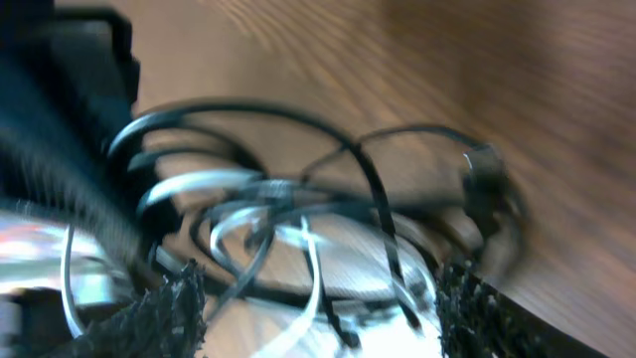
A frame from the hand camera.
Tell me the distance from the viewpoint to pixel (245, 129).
Pixel (245, 129) sits about 39.0cm away.

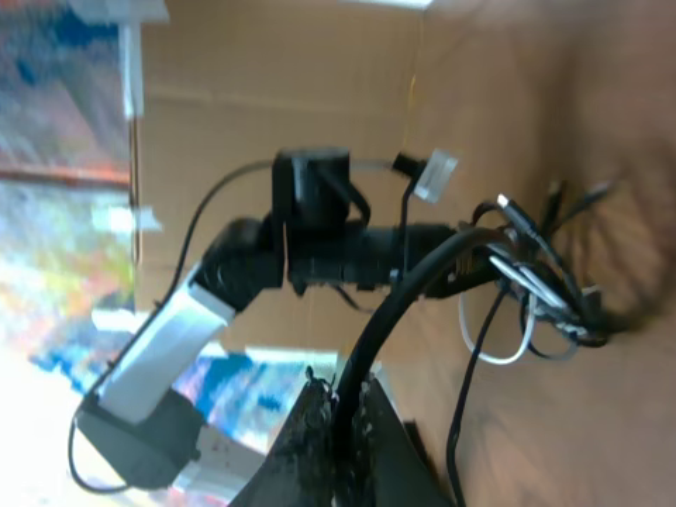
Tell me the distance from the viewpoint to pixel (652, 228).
Pixel (652, 228) sits about 28.9cm away.

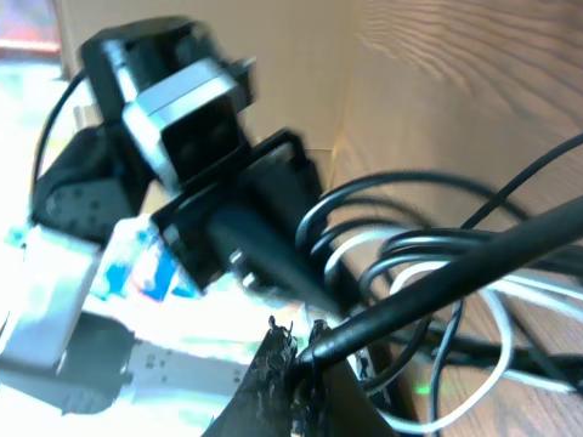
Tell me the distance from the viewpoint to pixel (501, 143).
Pixel (501, 143) sits about 33.4cm away.

